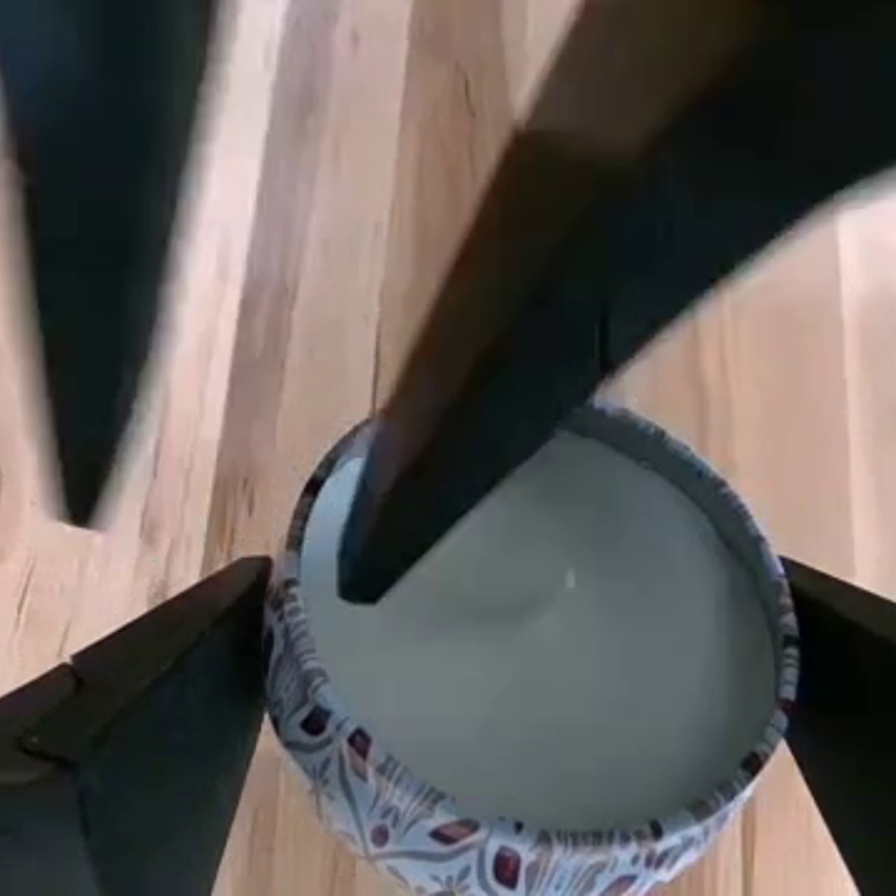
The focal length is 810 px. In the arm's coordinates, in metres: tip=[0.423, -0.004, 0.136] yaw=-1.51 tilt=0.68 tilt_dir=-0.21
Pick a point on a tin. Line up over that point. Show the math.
Tin: at (561, 620)
Where the gripper would land: (530, 587)
Gap right in the image ≈ -0.001 m
Gap up in the image ≈ -0.006 m
Image right, in the arm's axes = (cos(yaw), sin(yaw)) = (cos(-1.51), sin(-1.51)) = (0.061, -0.998)
Image up, in the arm's axes = (-sin(yaw), cos(yaw)) = (0.998, 0.061)
Move = gap right * image right + gap up * image up = -0.001 * (0.061, -0.998) + (-0.006) * (0.998, 0.061) = (-0.006, 0.001) m
Target = tip + move = (0.423, -0.004) + (-0.006, 0.001) = (0.417, -0.003) m
Length of the move = sqrt((-0.006)^2 + 0.001^2) = 0.006 m
Lined up to begin with (within 0.02 m)? 0.006 < 0.02, so yes
